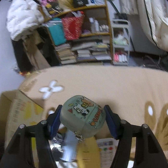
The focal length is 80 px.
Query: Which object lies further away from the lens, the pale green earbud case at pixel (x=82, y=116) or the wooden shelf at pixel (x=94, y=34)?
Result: That's the wooden shelf.
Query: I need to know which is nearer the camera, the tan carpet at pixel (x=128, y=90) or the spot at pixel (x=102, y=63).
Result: The tan carpet at pixel (x=128, y=90) is closer to the camera.
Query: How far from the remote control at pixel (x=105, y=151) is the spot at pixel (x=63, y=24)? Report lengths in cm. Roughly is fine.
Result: Somewhere around 92 centimetres.
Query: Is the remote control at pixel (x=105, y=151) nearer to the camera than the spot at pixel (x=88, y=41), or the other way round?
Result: The remote control at pixel (x=105, y=151), I think.
